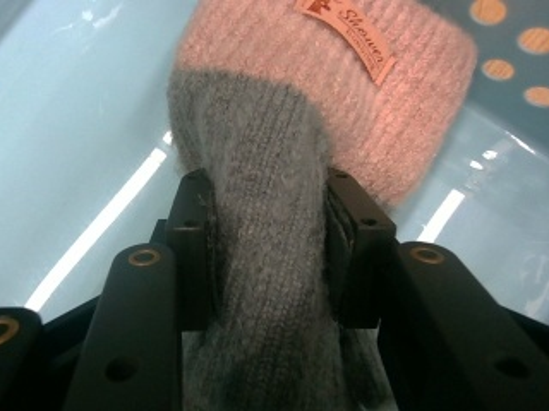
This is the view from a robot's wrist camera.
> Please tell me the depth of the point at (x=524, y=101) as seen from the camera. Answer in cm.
12.7
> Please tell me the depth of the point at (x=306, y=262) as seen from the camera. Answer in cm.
8.3
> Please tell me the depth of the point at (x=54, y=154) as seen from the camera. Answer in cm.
13.8
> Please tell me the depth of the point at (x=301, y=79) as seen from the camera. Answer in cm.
9.2
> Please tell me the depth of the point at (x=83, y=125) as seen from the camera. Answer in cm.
14.0
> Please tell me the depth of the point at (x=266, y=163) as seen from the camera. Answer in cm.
8.6
